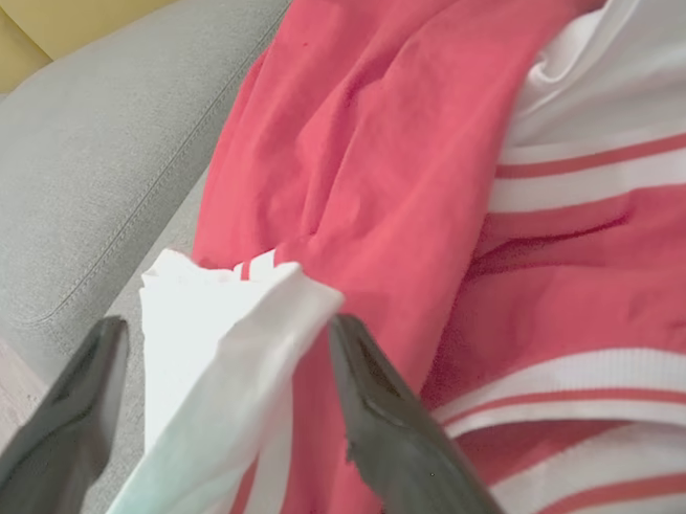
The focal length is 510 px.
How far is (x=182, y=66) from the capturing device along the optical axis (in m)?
0.531

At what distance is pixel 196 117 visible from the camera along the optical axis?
0.487 m

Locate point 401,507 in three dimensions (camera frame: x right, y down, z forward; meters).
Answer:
(0.008, 0.036, 0.074)

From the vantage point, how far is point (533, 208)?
14.7 centimetres

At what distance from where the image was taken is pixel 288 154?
0.632ft

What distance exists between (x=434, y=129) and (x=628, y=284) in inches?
2.34

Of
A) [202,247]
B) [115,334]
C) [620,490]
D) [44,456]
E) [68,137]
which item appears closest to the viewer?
[44,456]

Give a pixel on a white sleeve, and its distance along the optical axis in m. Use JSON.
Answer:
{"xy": [226, 361], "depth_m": 0.108}

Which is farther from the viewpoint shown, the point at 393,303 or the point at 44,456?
the point at 393,303

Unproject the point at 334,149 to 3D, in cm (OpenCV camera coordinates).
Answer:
(-0.3, -3.5, 17.1)

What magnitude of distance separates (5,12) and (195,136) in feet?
3.685

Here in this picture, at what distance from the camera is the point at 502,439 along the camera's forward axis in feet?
0.401

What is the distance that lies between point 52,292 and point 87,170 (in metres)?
0.142

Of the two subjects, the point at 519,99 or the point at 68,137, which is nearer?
the point at 519,99

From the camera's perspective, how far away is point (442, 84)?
156 millimetres

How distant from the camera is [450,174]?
0.132 metres

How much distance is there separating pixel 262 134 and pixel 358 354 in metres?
0.130

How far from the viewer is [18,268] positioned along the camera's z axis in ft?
1.520
